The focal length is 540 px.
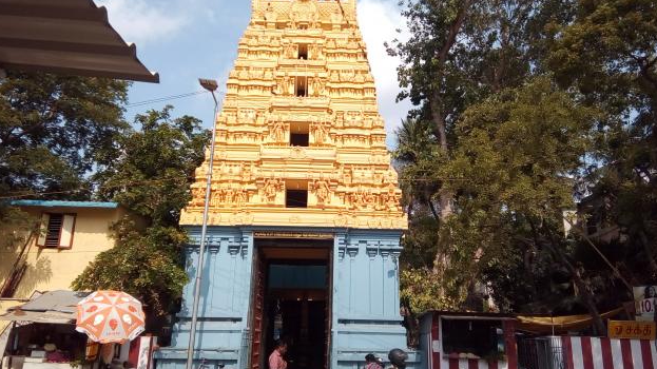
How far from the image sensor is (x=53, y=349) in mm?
12025

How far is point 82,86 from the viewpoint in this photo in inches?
774

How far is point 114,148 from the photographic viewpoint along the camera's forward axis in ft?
63.9

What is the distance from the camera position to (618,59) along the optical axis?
13.4 meters

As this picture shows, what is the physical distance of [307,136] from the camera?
62.6ft

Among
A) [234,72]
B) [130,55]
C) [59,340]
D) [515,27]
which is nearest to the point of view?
[130,55]

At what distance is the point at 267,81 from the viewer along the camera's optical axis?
707 inches

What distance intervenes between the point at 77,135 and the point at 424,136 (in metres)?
13.6

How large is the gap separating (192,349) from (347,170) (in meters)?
7.06

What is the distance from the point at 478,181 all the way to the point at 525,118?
203cm

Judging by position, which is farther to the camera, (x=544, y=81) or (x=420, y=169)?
(x=420, y=169)

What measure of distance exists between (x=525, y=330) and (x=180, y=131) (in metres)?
12.7

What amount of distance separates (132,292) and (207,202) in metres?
3.17

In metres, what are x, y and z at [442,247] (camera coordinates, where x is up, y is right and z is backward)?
(-1.79, 3.26, -15.43)

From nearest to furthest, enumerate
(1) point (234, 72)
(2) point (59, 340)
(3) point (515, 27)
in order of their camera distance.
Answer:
(2) point (59, 340) → (1) point (234, 72) → (3) point (515, 27)

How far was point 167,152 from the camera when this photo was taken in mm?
17188

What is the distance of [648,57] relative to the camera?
13.2 metres

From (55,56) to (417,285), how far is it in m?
14.7

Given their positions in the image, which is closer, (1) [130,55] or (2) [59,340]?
(1) [130,55]

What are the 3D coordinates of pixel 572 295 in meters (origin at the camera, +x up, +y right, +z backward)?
(-4.06, 8.88, -19.67)

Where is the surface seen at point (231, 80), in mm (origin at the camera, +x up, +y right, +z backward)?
(3422, -3193, -17737)

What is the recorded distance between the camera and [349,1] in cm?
2053

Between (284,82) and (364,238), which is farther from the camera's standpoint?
(284,82)
